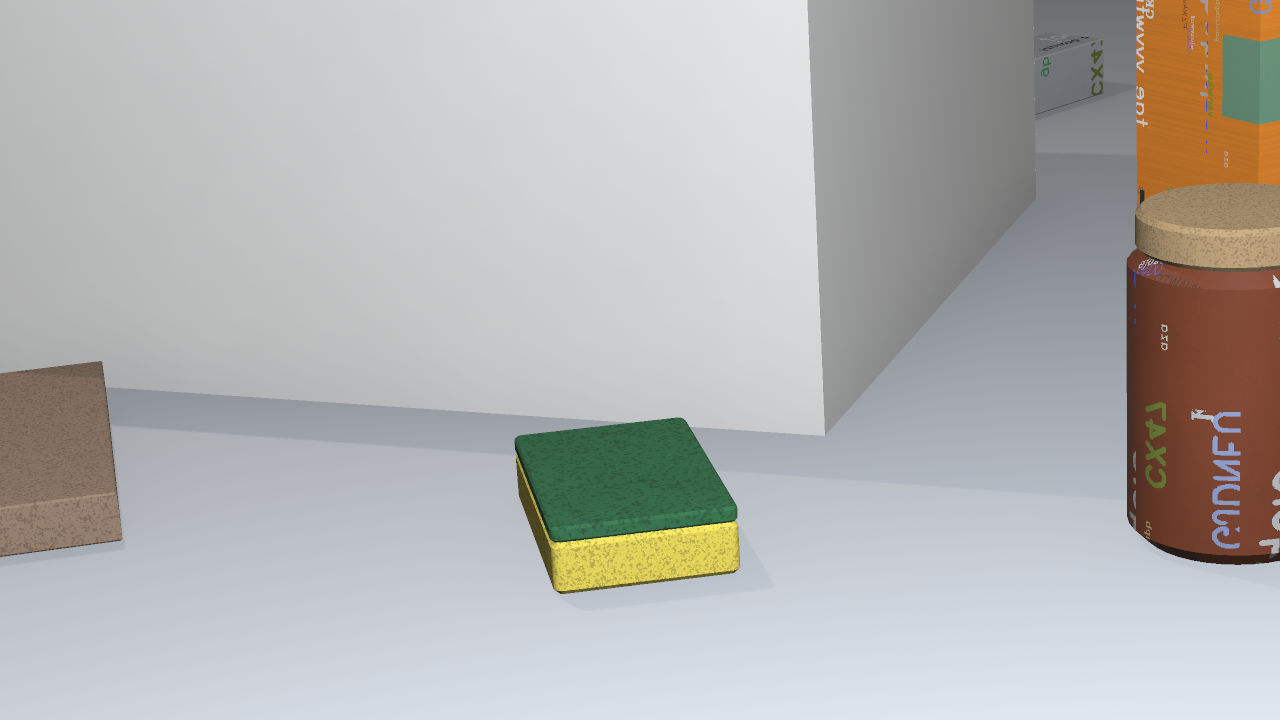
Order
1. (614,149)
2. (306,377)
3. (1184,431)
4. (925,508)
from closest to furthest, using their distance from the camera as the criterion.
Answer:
(1184,431) < (925,508) < (614,149) < (306,377)

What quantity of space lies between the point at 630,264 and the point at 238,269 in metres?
0.189

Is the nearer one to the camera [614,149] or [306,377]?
[614,149]

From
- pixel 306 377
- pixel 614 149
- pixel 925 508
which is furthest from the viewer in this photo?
pixel 306 377

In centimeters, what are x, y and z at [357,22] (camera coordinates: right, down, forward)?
(-12.0, -14.3, 110.0)

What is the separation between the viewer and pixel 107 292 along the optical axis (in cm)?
118.8

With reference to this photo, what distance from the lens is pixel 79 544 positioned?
1009 millimetres

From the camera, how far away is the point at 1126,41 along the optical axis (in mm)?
1839

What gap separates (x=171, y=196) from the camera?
1160mm

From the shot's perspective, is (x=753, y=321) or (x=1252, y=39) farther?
(x=753, y=321)

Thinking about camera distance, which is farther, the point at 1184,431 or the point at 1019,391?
the point at 1019,391

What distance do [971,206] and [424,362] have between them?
31.4 centimetres

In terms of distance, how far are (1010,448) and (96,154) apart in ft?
1.416

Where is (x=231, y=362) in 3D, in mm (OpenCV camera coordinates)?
(-185, 1, 1176)

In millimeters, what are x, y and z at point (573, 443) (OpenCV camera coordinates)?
(-26, 33, 1011)

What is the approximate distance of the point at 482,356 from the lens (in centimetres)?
112.8

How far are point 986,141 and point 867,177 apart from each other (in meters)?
0.217

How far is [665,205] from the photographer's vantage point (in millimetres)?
1074

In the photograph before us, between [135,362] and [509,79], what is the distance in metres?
0.242

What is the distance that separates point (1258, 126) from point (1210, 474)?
0.142 meters

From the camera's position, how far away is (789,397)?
1081mm

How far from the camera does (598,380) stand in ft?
3.645

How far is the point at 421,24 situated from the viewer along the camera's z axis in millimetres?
1089
